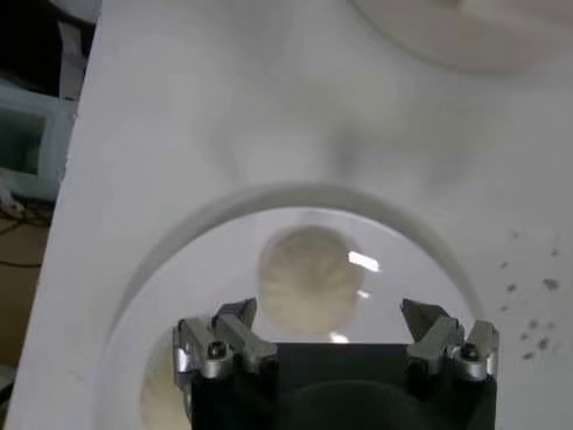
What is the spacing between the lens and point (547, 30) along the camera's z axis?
362 millimetres

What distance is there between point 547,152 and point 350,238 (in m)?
0.219

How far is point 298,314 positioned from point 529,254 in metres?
0.226

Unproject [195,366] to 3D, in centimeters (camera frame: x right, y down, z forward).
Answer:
(-3.7, 6.1, 15.7)

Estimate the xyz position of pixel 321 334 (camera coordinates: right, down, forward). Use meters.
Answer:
(0.031, 0.103, 0.327)

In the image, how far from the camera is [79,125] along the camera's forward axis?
0.331 metres

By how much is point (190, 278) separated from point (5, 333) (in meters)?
0.896

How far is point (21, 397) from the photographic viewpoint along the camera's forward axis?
0.313m

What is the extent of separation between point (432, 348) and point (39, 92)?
906mm

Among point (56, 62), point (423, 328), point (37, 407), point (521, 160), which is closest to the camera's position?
point (423, 328)

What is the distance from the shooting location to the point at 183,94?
0.337 meters

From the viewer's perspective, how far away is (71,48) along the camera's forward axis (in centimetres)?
81.7

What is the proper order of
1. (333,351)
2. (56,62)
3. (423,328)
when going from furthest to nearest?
(56,62), (423,328), (333,351)

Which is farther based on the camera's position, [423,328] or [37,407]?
[37,407]

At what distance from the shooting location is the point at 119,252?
325 millimetres

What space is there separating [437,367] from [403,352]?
15mm

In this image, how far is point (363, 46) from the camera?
1.146 ft

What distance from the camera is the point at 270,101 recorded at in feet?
1.119

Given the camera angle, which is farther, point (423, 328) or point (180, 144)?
point (180, 144)

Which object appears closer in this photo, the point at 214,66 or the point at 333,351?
the point at 333,351

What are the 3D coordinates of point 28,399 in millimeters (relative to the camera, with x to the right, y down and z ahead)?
(-203, 145, 313)

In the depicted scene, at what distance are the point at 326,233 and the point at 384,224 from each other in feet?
0.160

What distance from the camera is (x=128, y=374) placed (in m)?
0.303
